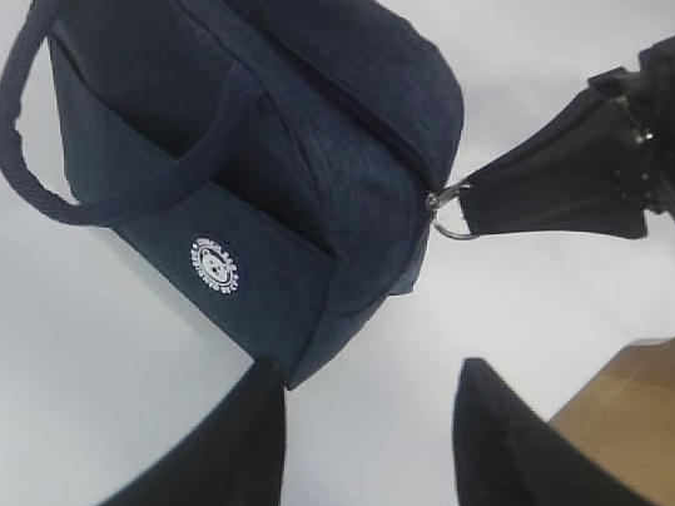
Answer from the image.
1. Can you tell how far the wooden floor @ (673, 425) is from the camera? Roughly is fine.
Approx. 1271 mm.
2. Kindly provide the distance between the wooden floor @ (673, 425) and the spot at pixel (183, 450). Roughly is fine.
Approx. 1422 mm.
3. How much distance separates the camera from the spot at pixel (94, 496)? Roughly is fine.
Approx. 370 mm.
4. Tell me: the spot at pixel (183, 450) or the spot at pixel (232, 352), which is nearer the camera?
The spot at pixel (183, 450).
